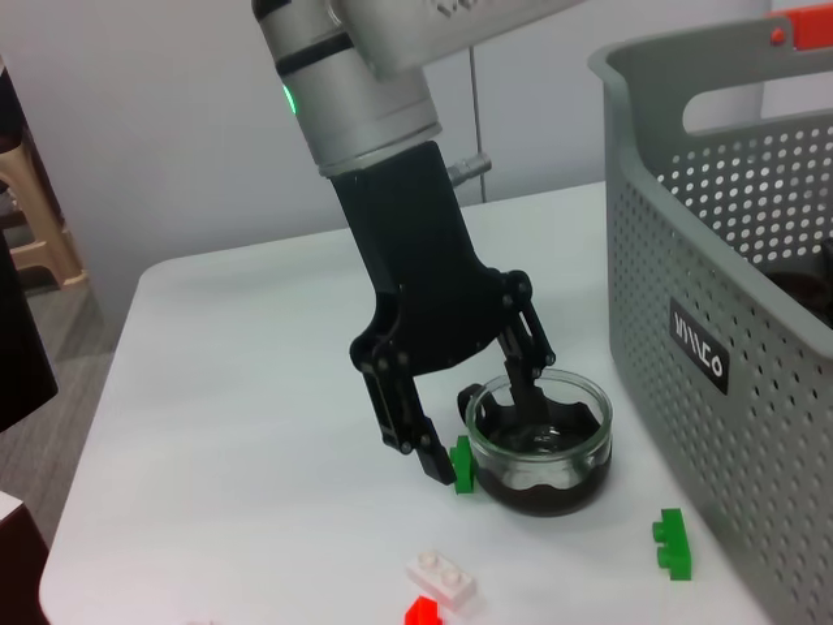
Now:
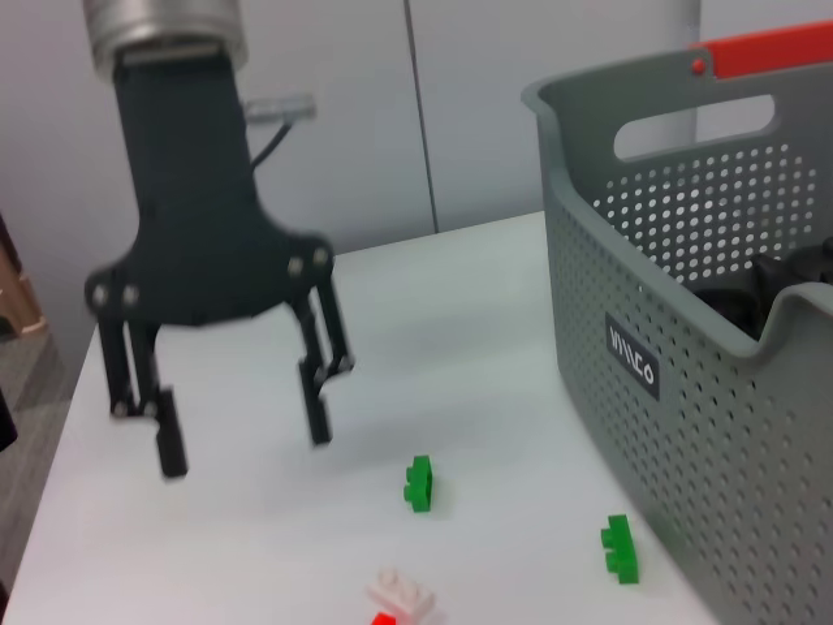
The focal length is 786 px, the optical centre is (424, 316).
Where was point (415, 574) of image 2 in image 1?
[457, 557]
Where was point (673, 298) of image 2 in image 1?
[752, 288]
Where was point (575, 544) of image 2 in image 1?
[624, 536]
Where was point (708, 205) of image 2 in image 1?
[778, 184]
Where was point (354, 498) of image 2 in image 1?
[395, 474]
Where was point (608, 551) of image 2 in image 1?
[660, 545]
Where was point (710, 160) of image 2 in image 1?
[783, 137]
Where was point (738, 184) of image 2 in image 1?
[812, 163]
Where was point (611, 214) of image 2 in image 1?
[675, 190]
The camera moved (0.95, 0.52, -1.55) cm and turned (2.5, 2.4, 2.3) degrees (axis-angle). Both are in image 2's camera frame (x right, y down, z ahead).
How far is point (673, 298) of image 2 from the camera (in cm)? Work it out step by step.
Match in image 1: (752, 288)
Lens distortion: small
Without the rotation = (752, 288) rotated by (-2.5, -2.4, -2.3) degrees = (713, 310)
Disparity in x = 713 - 673 = 40 px
Pixels from centre = 713 - 424 = 289 px
Depth = (focal length · move right - pixels from centre · move ahead) / disparity = (786 · 0.95 - 289 · (-1.55)) / 40 = (746.7 - (-447.95)) / 40 = 1194.65 / 40 = 29.9 cm
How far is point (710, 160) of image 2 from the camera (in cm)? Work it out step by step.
Match in image 1: (783, 137)
Lens distortion: small
Without the rotation = (783, 137) rotated by (-2.5, -2.4, -2.3) degrees = (734, 162)
Disparity in x = 734 - 710 = 24 px
Pixels from centre = 734 - 424 = 310 px
Depth = (focal length · move right - pixels from centre · move ahead) / disparity = (786 · 0.95 - 310 · (-1.55)) / 24 = (746.7 - (-480.5)) / 24 = 1227.2 / 24 = 51.1 cm
